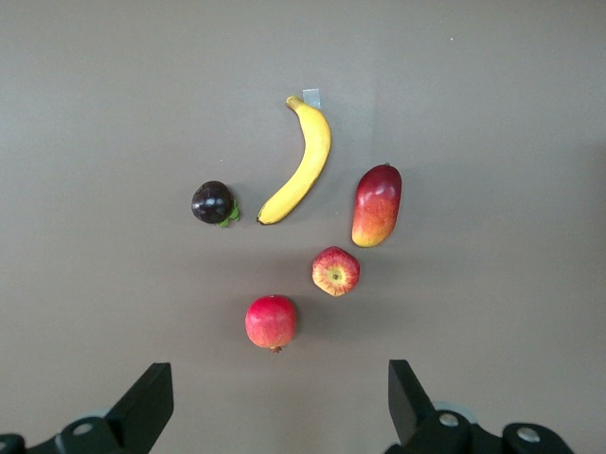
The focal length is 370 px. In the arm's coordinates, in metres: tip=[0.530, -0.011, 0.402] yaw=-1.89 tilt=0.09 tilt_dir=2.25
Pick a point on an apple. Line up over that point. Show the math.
Apple: pixel (335, 269)
Where the gripper would land: (313, 226)
Offset right in the picture ≈ 0.033 m
Offset up in the picture ≈ -0.051 m
Picture right, in the arm's axes = (cos(yaw), sin(yaw)) = (cos(-1.89), sin(-1.89)) = (-0.314, -0.949)
Picture up, in the arm's axes = (-sin(yaw), cos(yaw)) = (0.949, -0.314)
Move = offset right · picture right + offset up · picture up = 0.033 · (-0.314, -0.949) + (-0.051) · (0.949, -0.314) = (-0.059, -0.015) m
Goal = tip + move = (0.530, -0.011) + (-0.059, -0.015) = (0.471, -0.026) m
Length of the move = √((-0.059)² + (-0.015)²) = 0.061 m
Lined up before the move (within 0.02 m)? 0.061 ≥ 0.02, so no
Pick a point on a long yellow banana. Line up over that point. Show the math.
Long yellow banana: pixel (282, 202)
Where the gripper would land: (313, 226)
Offset right in the picture ≈ -0.041 m
Offset up in the picture ≈ 0.041 m
Picture right, in the arm's axes = (cos(yaw), sin(yaw)) = (cos(-1.89), sin(-1.89)) = (-0.314, -0.949)
Picture up, in the arm's axes = (-sin(yaw), cos(yaw)) = (0.949, -0.314)
Move = offset right · picture right + offset up · picture up = -0.041 · (-0.314, -0.949) + 0.041 · (0.949, -0.314) = (0.052, 0.026) m
Goal = tip + move = (0.530, -0.011) + (0.052, 0.026) = (0.582, 0.015) m
Length of the move = √(0.052² + 0.026²) = 0.058 m
Lined up before the move (within 0.02 m)? 0.058 ≥ 0.02, so no
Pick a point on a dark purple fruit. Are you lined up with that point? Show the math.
Dark purple fruit: pixel (213, 202)
Where the gripper would land: (313, 226)
Offset right in the picture ≈ -0.138 m
Offset up in the picture ≈ 0.044 m
Picture right, in the arm's axes = (cos(yaw), sin(yaw)) = (cos(-1.89), sin(-1.89)) = (-0.314, -0.949)
Picture up, in the arm's axes = (-sin(yaw), cos(yaw)) = (0.949, -0.314)
Move = offset right · picture right + offset up · picture up = -0.138 · (-0.314, -0.949) + 0.044 · (0.949, -0.314) = (0.085, 0.117) m
Goal = tip + move = (0.530, -0.011) + (0.085, 0.117) = (0.615, 0.106) m
Length of the move = √(0.085² + 0.117²) = 0.145 m
Lined up (within 0.02 m)? 0.145 ≥ 0.02, so no
